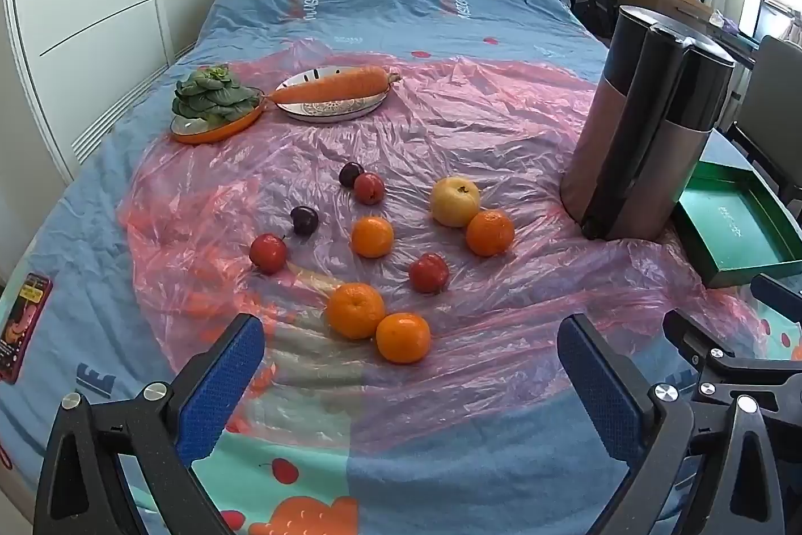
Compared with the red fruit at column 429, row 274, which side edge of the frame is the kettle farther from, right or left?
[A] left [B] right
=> A
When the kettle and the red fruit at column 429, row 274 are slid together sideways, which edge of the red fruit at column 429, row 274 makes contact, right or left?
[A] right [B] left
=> A
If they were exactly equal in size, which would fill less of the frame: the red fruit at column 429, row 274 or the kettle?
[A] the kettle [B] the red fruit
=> B
